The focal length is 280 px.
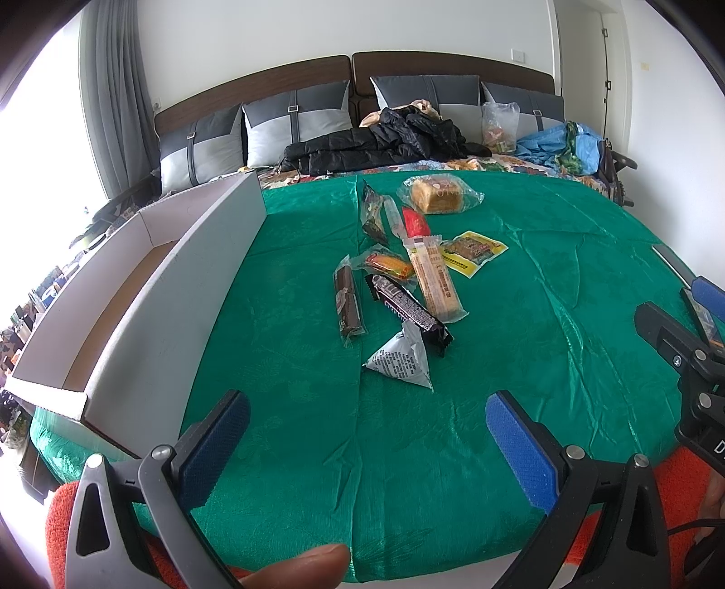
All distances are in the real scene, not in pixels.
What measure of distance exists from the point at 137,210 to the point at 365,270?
162.1 centimetres

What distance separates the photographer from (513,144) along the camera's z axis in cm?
109.2

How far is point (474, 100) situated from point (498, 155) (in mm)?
370

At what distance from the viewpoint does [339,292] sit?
0.29 m

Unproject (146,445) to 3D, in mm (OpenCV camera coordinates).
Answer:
(-171, 104, 146)

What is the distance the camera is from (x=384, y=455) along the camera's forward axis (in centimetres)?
17.7

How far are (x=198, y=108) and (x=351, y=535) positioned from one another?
192.0 centimetres

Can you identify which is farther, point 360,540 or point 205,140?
point 205,140

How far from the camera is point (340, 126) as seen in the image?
1.14 m

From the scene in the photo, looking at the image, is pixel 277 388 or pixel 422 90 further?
pixel 422 90

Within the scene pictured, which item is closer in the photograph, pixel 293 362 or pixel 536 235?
pixel 293 362

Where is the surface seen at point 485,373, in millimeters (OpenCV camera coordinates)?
(100, 53, 217)

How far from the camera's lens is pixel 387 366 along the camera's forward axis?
0.22 metres

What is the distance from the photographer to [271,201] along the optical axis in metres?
0.57

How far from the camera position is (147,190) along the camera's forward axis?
47.43 inches

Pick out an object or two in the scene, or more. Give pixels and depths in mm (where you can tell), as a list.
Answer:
- clear bag (499, 125)
- brown roll (348, 299): 276 mm
- bagged bread loaf (437, 194): 412 mm
- dark bar (410, 308): 250 mm
- green bed cover (567, 254): 332 mm
- yellow pack (471, 252): 336 mm

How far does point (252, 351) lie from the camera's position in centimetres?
26.0

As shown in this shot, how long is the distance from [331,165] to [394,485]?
1027mm
